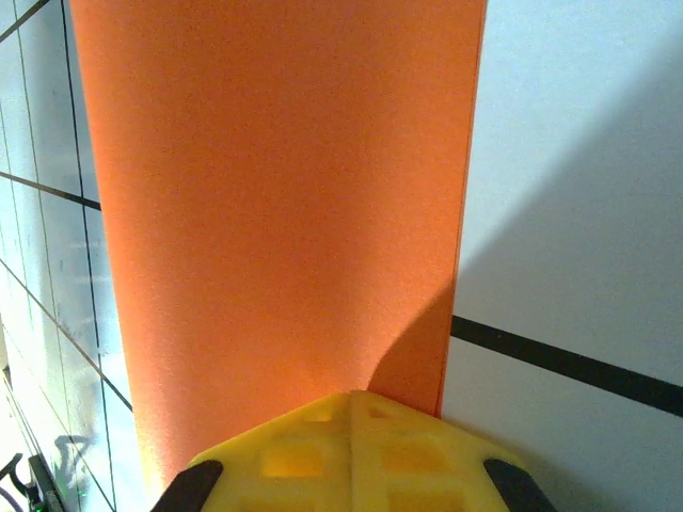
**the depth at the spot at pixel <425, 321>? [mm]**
79

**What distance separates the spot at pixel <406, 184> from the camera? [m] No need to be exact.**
0.08

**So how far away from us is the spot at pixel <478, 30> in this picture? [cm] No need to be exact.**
6

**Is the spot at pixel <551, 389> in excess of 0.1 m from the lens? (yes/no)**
No.

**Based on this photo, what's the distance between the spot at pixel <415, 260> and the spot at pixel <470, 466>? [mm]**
35

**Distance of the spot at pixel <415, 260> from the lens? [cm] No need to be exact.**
8

